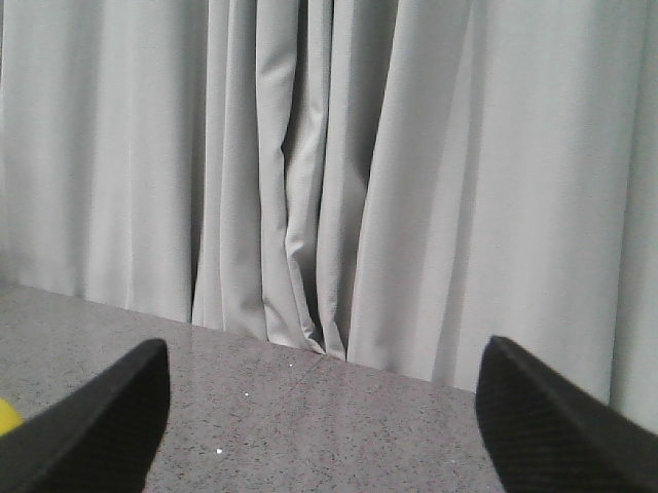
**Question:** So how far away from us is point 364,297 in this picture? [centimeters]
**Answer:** 60.2 cm

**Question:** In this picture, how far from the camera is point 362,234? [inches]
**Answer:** 23.4 in

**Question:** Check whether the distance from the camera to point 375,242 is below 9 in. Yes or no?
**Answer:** no

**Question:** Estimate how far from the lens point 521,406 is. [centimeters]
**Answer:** 8.9 cm

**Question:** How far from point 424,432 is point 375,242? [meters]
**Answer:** 0.211 m

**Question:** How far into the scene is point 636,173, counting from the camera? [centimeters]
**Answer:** 52.7 cm

